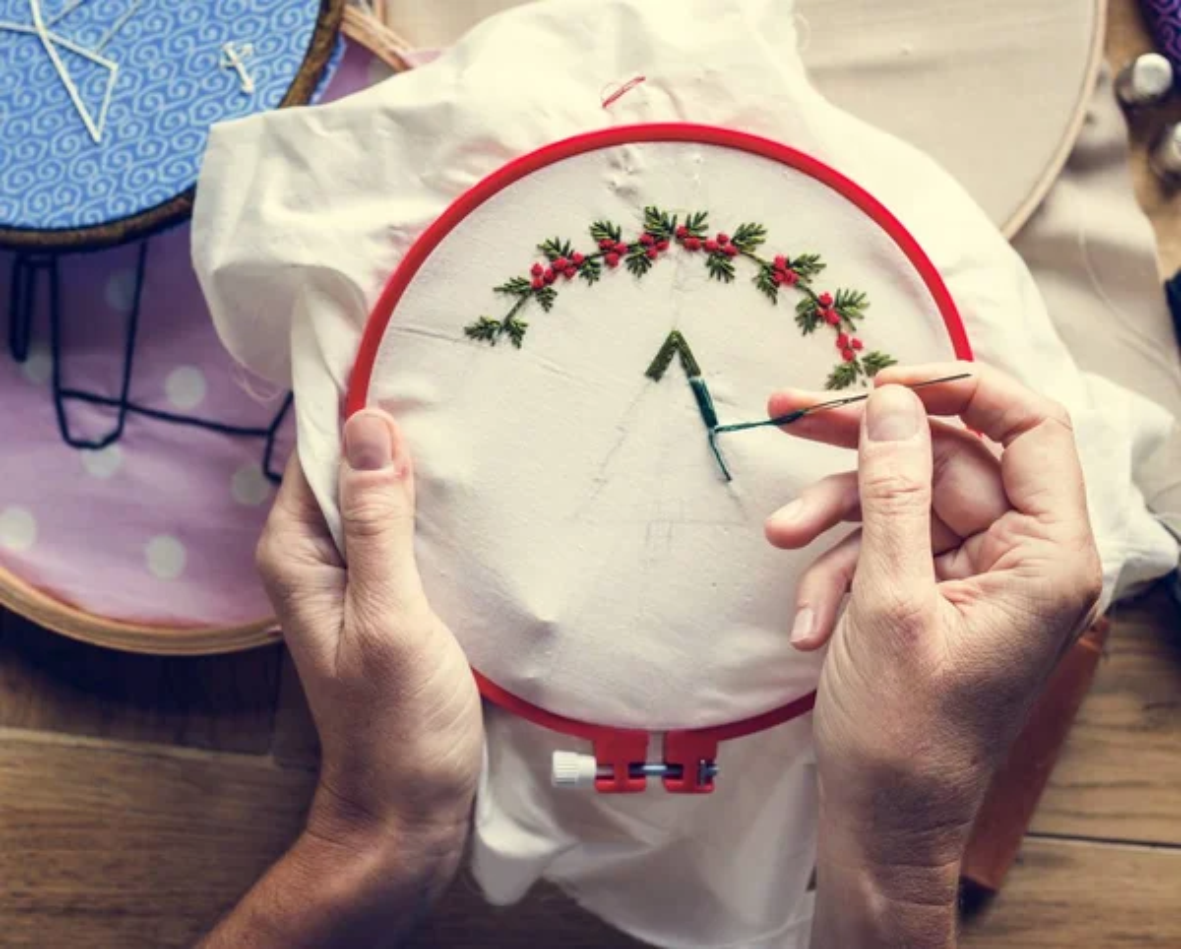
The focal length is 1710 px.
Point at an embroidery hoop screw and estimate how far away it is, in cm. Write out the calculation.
Pixel: (591, 770)
Edge pixels: (550, 772), (721, 770)
Apparent size = √((721 − 550)² + (772 − 770)²) = 171 px
Physical size ≈ 4.9 cm
Depth = focal length × physical size / apparent size = 1710 × 4.9 / 171 = 49.0 cm
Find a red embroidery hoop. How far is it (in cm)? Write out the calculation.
Pixel: (605, 737)
Edge pixels: (634, 790), (658, 123)
Apparent size = √((658 − 634)² + (790 − 123)²) = 667 px
Physical size ≈ 19.2 cm
Depth = focal length × physical size / apparent size = 1710 × 19.2 / 667 = 49.2 cm
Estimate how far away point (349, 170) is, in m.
0.500
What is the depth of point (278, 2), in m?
0.541
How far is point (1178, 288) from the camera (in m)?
0.630
